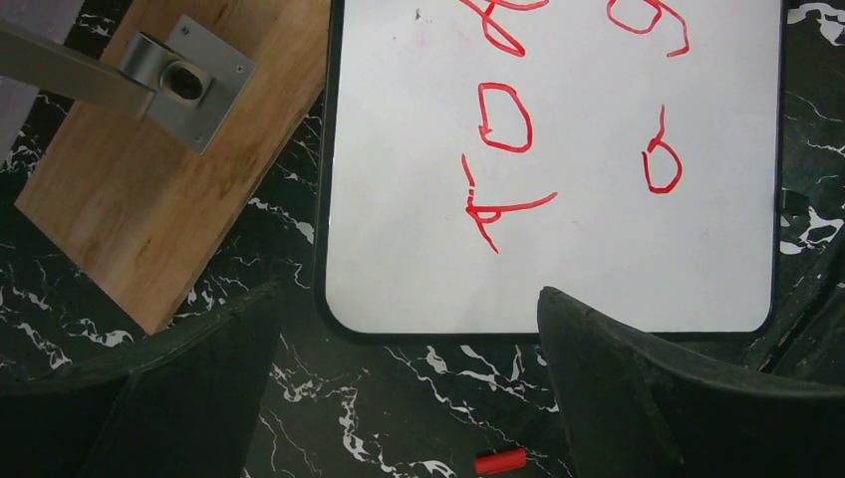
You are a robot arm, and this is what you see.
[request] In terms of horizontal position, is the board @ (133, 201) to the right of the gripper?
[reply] no
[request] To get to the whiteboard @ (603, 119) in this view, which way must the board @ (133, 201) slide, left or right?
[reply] right
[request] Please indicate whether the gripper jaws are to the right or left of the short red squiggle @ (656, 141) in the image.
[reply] left
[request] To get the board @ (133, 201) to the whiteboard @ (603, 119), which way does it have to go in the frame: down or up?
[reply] up
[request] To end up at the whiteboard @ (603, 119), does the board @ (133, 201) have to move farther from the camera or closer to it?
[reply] closer
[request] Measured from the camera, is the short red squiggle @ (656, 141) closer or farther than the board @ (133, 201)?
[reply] closer
